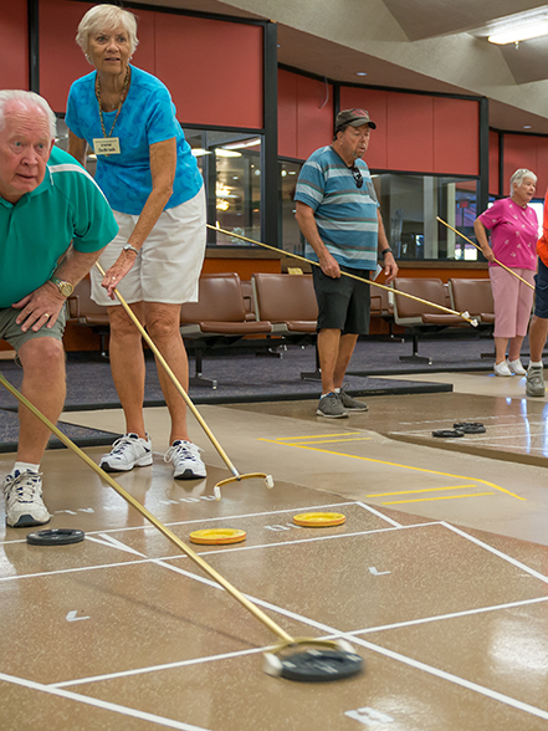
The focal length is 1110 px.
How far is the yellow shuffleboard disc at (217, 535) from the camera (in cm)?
279.5
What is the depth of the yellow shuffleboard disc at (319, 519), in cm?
302.9
